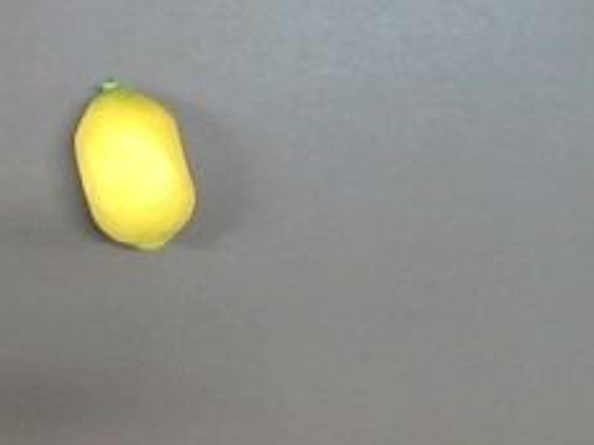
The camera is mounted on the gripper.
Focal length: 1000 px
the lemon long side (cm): 9.0
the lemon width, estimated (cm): 5.6
